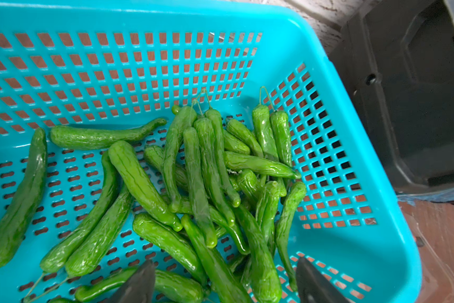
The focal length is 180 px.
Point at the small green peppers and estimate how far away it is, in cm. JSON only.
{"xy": [196, 178], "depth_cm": 16.3}
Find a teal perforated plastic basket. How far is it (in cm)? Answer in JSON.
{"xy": [115, 19], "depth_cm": 11.6}
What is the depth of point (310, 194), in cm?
20.2
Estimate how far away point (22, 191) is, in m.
0.145
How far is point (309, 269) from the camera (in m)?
0.081
